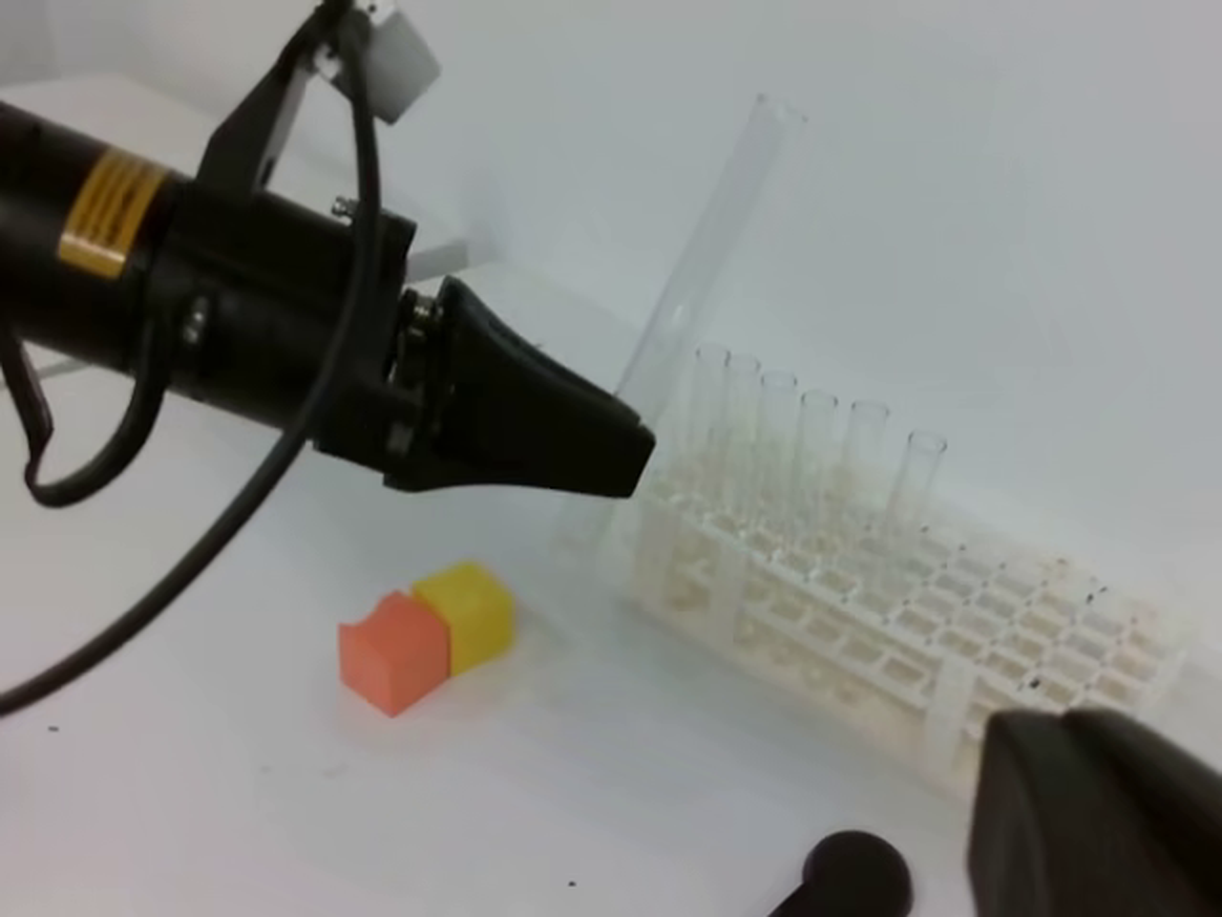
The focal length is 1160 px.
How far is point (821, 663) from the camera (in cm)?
55.8
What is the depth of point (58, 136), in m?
0.317
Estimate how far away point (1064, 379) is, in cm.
65.0
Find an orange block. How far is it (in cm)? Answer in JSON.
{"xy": [392, 652], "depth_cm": 52.1}
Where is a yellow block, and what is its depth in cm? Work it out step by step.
Position in the image: (472, 608)
Edges: (448, 567), (492, 659)
Size in pixels = sqrt((492 - 448)^2 + (659 - 567)^2) = 102 px
Actual size ≈ 5.0 cm
Distance = focal length * actual size / size in pixels = 1160 * 5.0 / 102 = 56.9 cm
